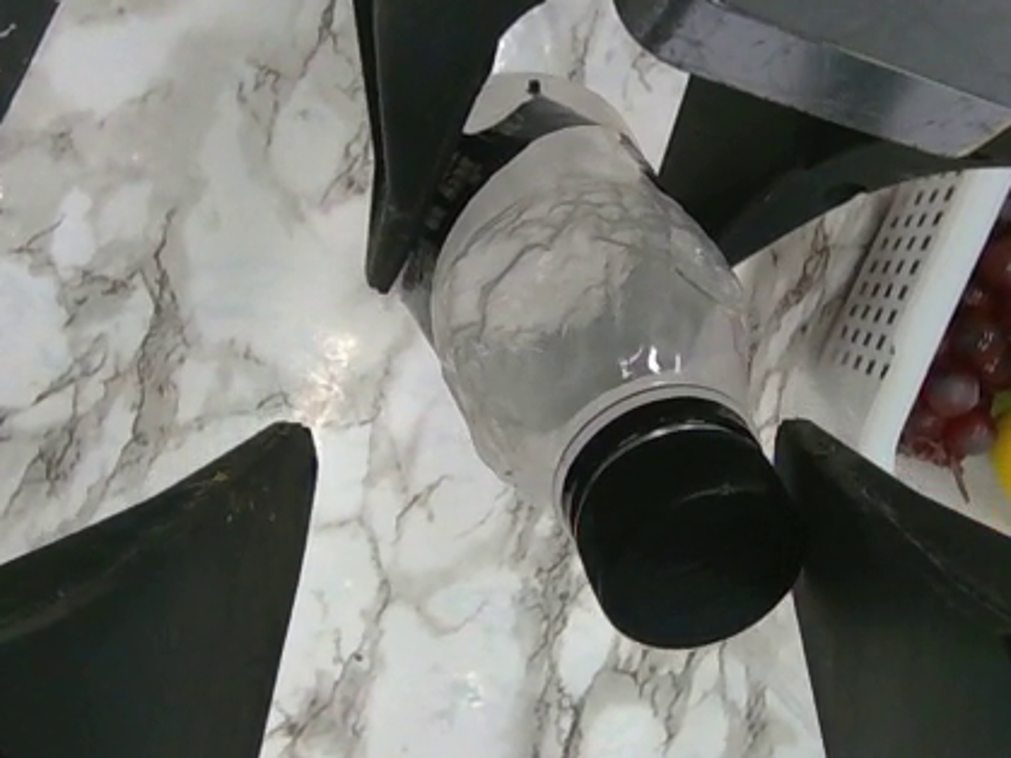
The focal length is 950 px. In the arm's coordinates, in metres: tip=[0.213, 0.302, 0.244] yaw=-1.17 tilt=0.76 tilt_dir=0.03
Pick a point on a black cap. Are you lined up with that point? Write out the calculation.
Black cap: pixel (681, 512)
Where the gripper would land if lowered vertically: (539, 444)
Offset right in the image ≈ 0.007 m
Offset up in the image ≈ 0.002 m
Image right, in the arm's axes = (cos(yaw), sin(yaw)) = (cos(-1.17), sin(-1.17)) = (0.390, -0.921)
Image up, in the arm's axes = (-sin(yaw), cos(yaw)) = (0.921, 0.390)
Move = offset right × image right + offset up × image up = 0.007 × (0.390, -0.921) + 0.002 × (0.921, 0.390) = (0.005, -0.006) m
Goal = tip + move = (0.213, 0.302) + (0.005, -0.006) = (0.218, 0.296) m
Distance to move = √(0.005² + (-0.006)²) = 0.008 m
Lined up (within 0.02 m)? 0.008 < 0.02, so yes
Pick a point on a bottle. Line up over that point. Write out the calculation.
Bottle: pixel (580, 307)
Where the gripper would land if lowered vertically: (539, 444)
Offset right in the image ≈ 0.006 m
Offset up in the image ≈ 0.022 m
Image right, in the arm's axes = (cos(yaw), sin(yaw)) = (cos(-1.17), sin(-1.17)) = (0.390, -0.921)
Image up, in the arm's axes = (-sin(yaw), cos(yaw)) = (0.921, 0.390)
Move = offset right × image right + offset up × image up = 0.006 × (0.390, -0.921) + 0.022 × (0.921, 0.390) = (0.023, 0.003) m
Goal = tip + move = (0.213, 0.302) + (0.023, 0.003) = (0.236, 0.305) m
Distance to move = √(0.023² + 0.003²) = 0.023 m
Lined up already (within 0.02 m)? 0.023 ≥ 0.02, so no
